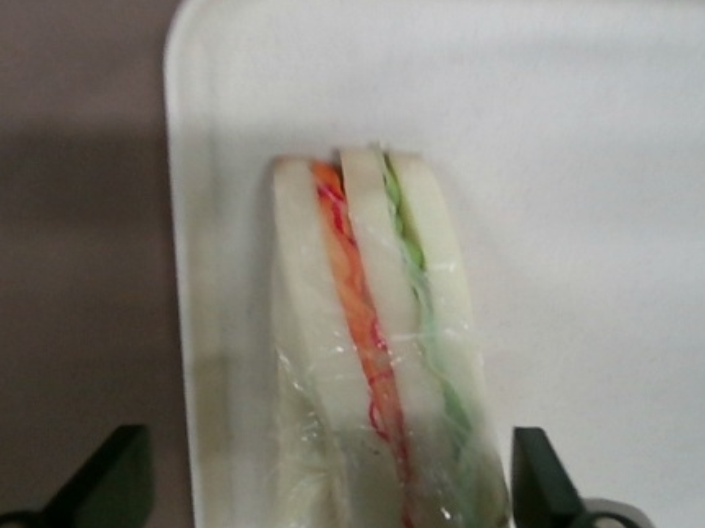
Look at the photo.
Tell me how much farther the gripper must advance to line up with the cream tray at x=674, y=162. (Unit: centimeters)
5.9 cm

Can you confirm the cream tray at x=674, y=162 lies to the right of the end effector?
Yep

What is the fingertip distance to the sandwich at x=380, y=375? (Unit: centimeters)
2.3 cm

